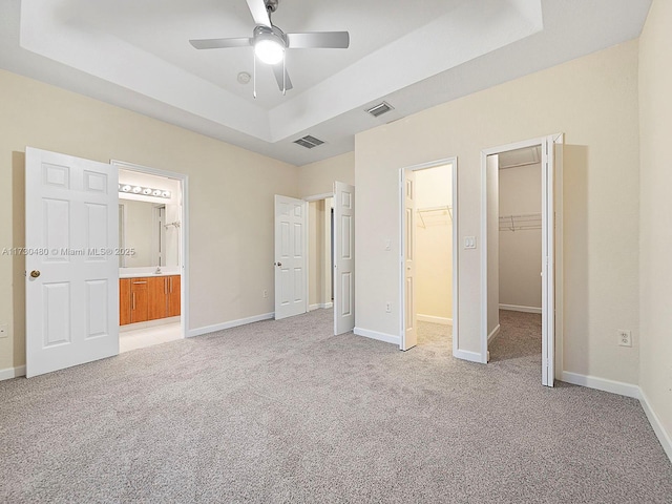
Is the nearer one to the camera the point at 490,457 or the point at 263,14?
the point at 490,457

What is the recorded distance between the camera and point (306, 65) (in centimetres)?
320

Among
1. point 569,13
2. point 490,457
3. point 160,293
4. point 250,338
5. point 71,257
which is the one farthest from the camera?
point 160,293

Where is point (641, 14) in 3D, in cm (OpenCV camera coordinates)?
(208, -162, 203)

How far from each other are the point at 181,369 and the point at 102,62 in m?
2.96

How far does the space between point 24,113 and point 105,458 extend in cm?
314

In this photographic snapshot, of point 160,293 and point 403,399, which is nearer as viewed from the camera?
point 403,399

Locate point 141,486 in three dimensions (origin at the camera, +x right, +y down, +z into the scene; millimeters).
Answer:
(-923, 1112, 1407)

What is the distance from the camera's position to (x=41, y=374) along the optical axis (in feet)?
8.94

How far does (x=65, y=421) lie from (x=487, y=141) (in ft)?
13.4

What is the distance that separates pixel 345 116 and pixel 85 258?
3.20 meters

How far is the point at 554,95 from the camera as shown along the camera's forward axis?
2598mm

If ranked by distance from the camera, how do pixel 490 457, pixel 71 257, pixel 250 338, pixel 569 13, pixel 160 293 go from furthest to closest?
pixel 160 293 → pixel 250 338 → pixel 71 257 → pixel 569 13 → pixel 490 457

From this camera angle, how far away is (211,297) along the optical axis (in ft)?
14.0

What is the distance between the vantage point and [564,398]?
2.22 m

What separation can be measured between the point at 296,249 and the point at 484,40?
394 cm

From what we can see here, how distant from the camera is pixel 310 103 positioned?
376 cm

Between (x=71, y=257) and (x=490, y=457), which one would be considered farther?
(x=71, y=257)

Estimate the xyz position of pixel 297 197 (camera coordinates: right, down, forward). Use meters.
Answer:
(-0.74, -1.04, 5.70)

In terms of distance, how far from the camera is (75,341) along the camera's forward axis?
2951mm

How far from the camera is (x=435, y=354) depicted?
3244mm

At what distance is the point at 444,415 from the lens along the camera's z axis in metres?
2.01

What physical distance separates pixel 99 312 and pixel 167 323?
1.92m
